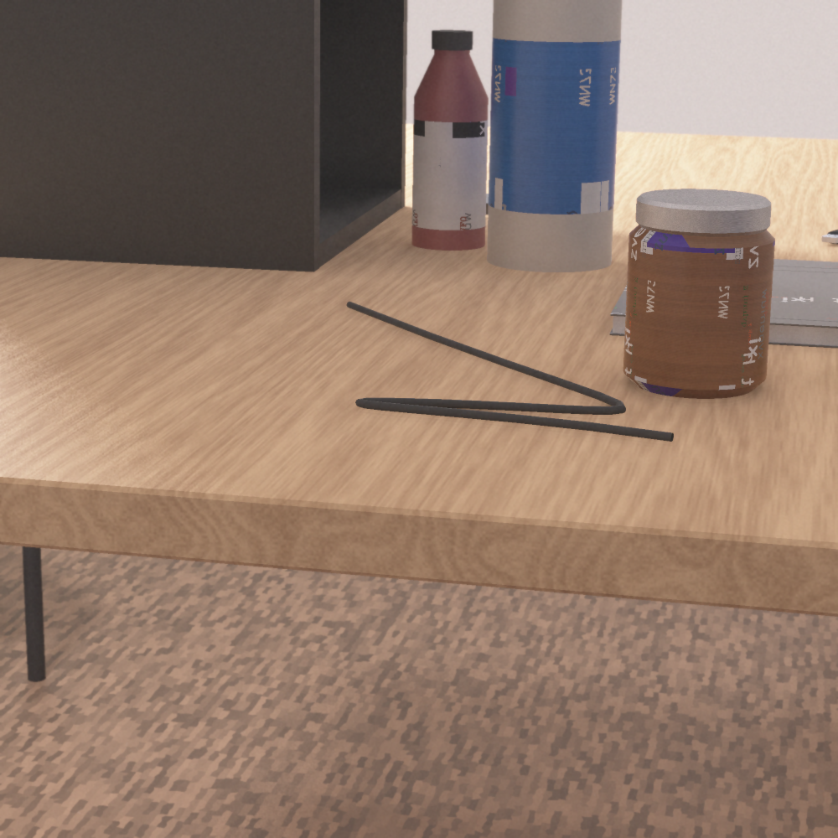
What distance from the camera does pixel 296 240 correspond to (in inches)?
49.26

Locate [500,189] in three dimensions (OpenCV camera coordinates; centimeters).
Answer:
(5.6, -15.8, 127.2)

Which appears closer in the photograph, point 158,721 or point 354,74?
point 354,74

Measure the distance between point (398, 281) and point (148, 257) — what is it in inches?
7.12

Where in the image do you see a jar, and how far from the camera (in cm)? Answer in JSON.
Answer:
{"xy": [699, 292], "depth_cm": 90.6}

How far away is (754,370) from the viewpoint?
3.040 ft

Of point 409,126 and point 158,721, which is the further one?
point 158,721

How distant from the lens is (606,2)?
1232 millimetres

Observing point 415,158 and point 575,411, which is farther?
point 415,158

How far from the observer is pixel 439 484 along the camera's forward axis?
2.540 ft

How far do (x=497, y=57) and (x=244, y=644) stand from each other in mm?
1914

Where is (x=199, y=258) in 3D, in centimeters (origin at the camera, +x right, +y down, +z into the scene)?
(-15.1, -11.0, 126.7)

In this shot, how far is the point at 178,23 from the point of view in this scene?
1229mm

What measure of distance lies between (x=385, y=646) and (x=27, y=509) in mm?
2291

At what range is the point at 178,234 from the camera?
4.151 feet

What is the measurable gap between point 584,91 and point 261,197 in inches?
9.00

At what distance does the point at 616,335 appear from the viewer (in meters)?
1.069

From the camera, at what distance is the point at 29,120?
1265 mm
